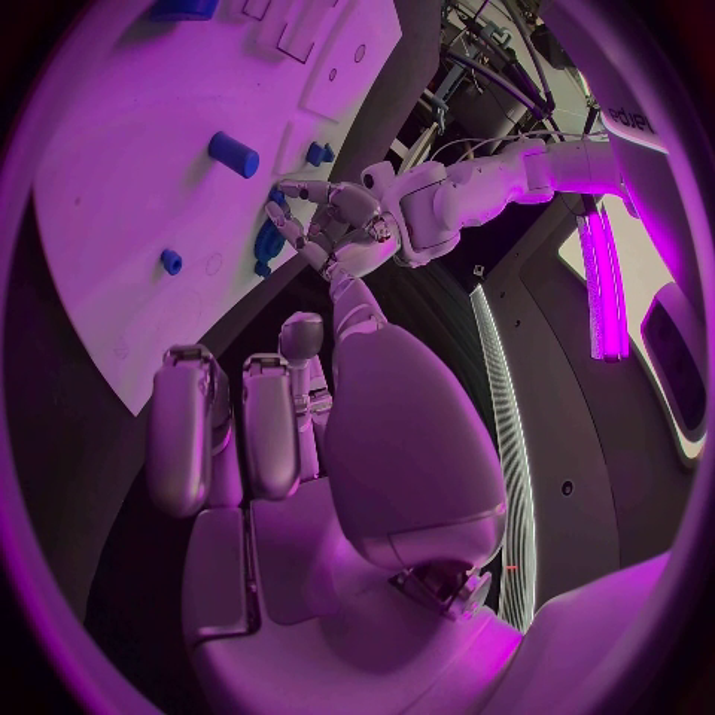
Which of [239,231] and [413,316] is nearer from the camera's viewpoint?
[239,231]

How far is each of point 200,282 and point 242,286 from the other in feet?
0.329

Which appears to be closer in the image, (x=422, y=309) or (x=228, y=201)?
(x=228, y=201)

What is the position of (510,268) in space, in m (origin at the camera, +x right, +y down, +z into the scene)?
(2.381, -1.064, 2.369)

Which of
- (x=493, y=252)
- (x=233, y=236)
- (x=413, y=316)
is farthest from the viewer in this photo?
(x=493, y=252)

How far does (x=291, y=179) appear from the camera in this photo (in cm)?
22.4

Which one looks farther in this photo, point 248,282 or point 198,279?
point 248,282

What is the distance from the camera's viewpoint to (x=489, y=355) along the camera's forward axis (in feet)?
7.201

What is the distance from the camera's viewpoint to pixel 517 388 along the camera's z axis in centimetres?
169.1

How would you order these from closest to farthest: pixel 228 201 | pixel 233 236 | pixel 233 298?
pixel 228 201 → pixel 233 236 → pixel 233 298

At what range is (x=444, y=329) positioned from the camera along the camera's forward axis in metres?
1.715

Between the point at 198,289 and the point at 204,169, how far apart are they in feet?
0.360

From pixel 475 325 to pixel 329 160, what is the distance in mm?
2905

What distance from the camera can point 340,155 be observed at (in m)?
0.309

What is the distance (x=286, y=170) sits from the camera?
194mm

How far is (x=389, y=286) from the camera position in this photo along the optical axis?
1.430m

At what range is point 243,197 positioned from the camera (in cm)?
16.5

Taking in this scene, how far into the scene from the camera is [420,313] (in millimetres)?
1557

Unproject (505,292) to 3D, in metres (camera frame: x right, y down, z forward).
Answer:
(2.180, -0.730, 2.313)

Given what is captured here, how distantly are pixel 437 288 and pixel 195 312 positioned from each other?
2.222 m

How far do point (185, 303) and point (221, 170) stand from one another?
0.113m

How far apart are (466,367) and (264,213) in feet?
6.358

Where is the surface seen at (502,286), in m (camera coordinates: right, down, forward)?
(2.206, -0.824, 2.396)
